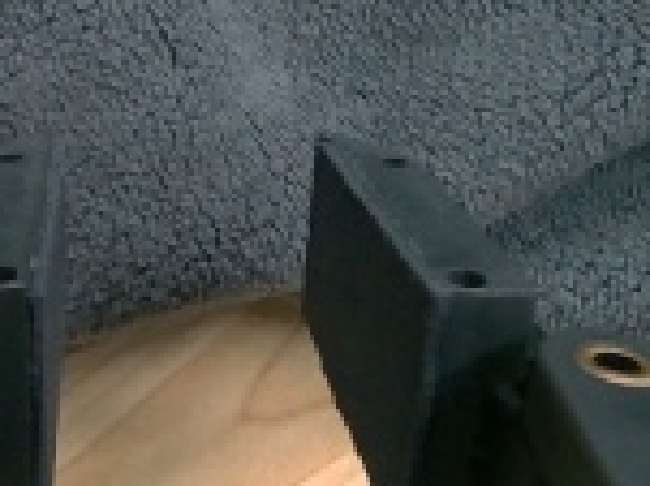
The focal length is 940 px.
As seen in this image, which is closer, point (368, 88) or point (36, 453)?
point (36, 453)

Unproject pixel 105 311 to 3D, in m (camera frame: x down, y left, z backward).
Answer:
(0.010, 0.032, -0.133)

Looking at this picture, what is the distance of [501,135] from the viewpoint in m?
0.156

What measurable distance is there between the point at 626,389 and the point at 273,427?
87 mm

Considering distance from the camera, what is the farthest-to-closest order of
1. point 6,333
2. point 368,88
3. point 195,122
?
point 368,88
point 195,122
point 6,333

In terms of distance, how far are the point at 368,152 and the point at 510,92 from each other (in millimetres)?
68

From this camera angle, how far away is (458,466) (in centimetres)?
8.2

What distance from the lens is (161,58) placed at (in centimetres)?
13.8

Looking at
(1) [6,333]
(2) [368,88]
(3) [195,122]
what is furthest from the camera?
(2) [368,88]

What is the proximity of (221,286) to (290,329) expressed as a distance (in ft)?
0.107

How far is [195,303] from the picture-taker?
5.23 inches

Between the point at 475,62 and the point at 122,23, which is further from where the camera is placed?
the point at 475,62

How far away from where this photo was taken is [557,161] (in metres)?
0.158

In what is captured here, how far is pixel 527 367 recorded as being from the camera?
3.10 inches

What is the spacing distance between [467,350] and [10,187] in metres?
0.043

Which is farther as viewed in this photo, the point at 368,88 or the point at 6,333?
the point at 368,88

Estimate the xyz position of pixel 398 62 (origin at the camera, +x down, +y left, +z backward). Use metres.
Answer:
(-0.030, -0.011, -0.158)

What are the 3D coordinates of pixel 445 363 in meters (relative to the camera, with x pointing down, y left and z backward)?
(0.009, -0.009, -0.077)

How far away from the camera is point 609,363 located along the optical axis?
0.249 ft

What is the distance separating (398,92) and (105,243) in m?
0.058

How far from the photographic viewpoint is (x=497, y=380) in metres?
0.079

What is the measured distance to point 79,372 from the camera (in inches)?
5.61
